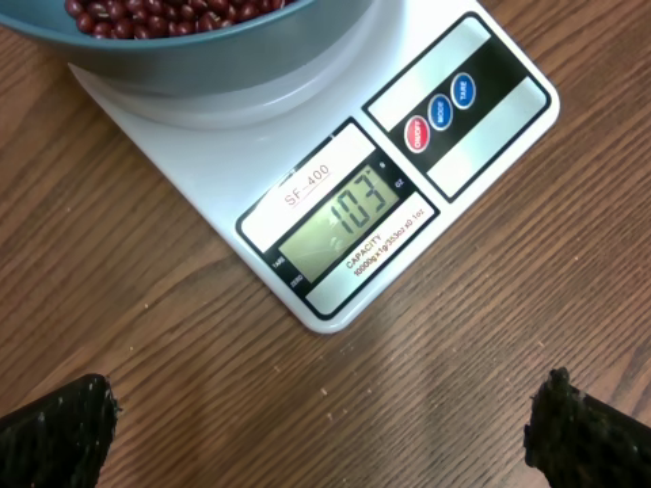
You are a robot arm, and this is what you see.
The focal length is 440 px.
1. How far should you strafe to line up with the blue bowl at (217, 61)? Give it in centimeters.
From here, 3.0 cm to the left.
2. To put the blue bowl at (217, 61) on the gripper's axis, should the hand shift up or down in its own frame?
It's up in the gripper's frame.
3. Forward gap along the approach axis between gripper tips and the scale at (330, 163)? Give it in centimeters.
10.8 cm ahead.
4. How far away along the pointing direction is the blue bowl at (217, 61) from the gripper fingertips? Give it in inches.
2.3 in more.
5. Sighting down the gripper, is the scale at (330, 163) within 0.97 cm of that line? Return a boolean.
false
